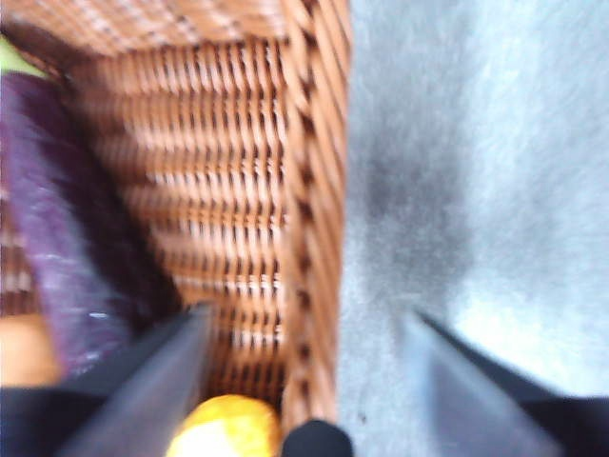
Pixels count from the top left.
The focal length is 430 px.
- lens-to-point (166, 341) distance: 81 millimetres
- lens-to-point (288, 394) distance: 133 millimetres
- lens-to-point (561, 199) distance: 140 millimetres
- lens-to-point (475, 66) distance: 146 millimetres
